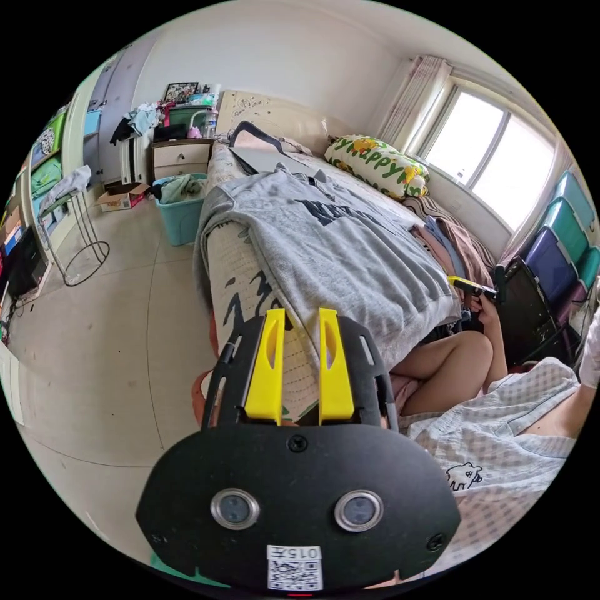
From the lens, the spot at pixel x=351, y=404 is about 6.3 centimetres away.
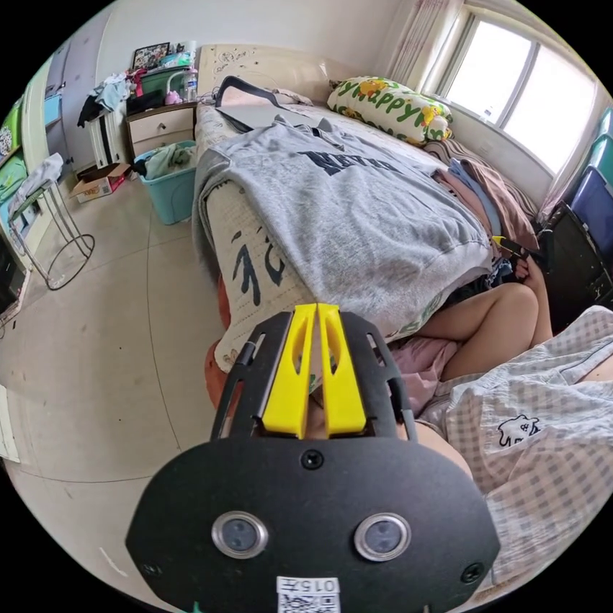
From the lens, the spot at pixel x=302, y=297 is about 21.3 centimetres away.
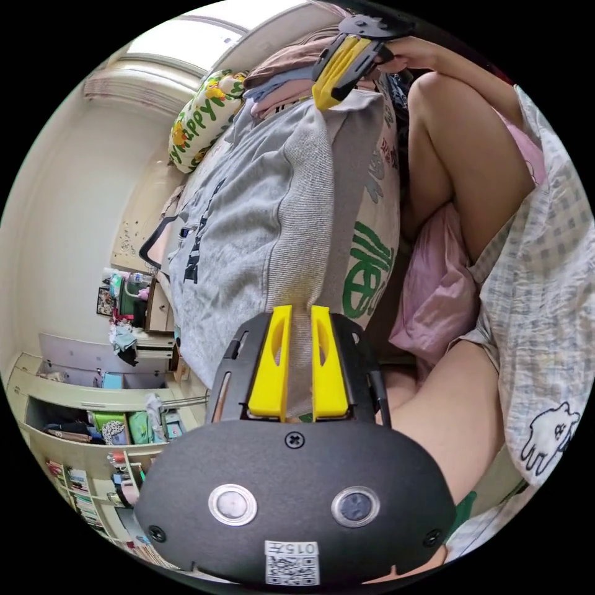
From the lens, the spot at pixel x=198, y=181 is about 87.4 centimetres away.
